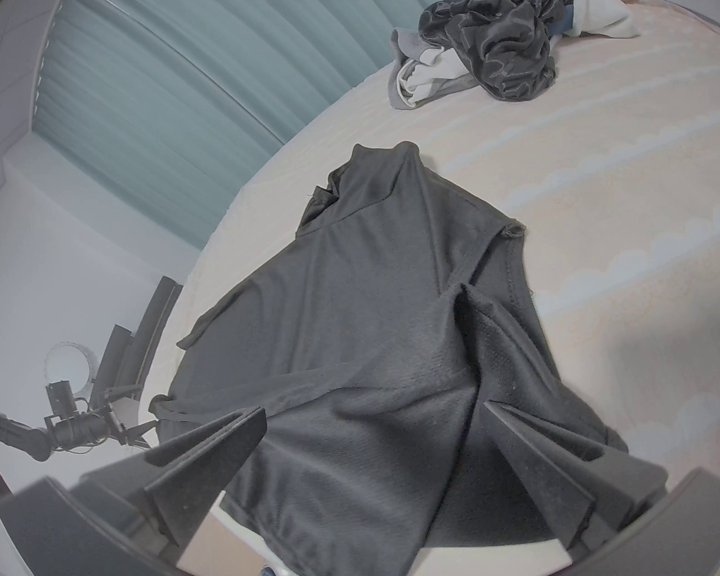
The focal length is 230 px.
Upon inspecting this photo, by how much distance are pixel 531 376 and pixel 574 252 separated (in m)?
0.072

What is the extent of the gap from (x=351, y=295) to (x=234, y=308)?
0.835 ft

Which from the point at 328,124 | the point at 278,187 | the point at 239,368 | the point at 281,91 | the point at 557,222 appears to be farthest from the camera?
the point at 281,91

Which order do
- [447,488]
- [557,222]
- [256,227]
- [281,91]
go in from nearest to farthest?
[447,488]
[557,222]
[256,227]
[281,91]

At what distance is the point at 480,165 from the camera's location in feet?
0.564

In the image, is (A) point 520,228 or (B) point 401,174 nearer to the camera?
(A) point 520,228

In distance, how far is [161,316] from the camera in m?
1.783

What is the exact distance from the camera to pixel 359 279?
0.191m

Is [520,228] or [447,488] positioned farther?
[520,228]

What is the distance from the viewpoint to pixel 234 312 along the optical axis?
0.339 metres

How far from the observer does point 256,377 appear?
0.694 feet

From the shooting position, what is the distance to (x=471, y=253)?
13.2 centimetres

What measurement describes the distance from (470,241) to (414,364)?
0.085 metres

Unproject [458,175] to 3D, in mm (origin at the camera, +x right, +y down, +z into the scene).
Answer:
(85, -97, 183)

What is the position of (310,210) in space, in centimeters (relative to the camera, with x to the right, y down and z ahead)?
(-6.7, -10.4, 30.7)

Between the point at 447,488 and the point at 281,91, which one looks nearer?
the point at 447,488

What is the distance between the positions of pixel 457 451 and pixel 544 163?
0.634 ft

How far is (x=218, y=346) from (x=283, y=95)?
1.536 meters

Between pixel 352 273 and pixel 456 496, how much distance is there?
0.168m

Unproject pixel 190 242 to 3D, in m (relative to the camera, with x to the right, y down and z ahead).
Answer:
(-1.791, -0.487, 2.151)

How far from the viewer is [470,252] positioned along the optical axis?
133 mm

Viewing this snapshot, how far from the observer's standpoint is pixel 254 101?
117.5 centimetres

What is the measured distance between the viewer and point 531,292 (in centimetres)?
10.5
